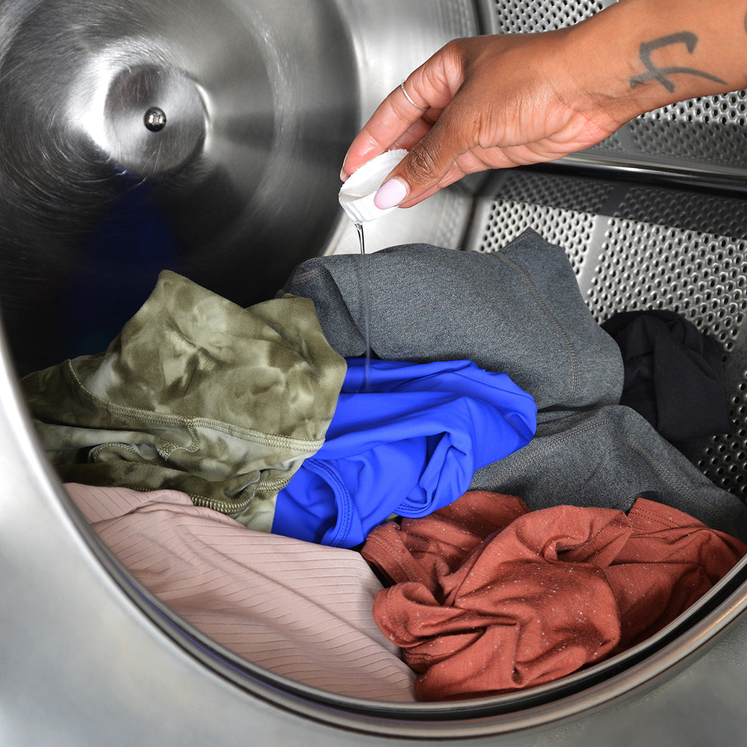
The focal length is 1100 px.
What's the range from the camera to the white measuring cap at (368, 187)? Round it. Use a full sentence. Seen from the camera, the white measuring cap at (368, 187) lies at a depth of 20in.
